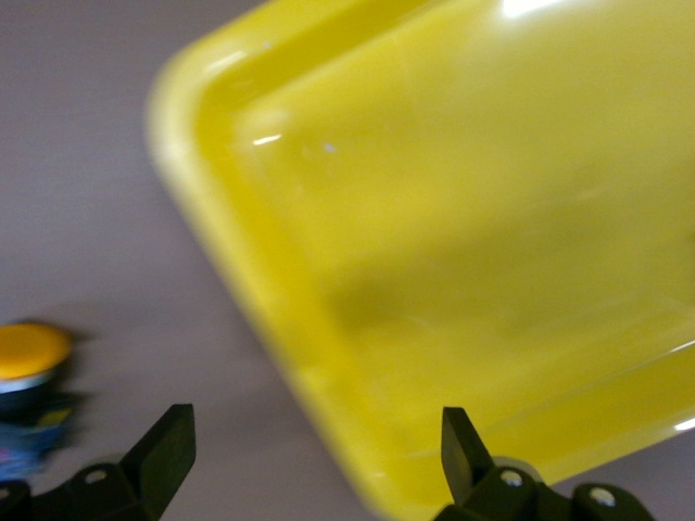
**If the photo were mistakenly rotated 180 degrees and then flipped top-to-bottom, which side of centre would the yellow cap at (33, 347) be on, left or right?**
right

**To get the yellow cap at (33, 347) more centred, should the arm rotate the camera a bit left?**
yes

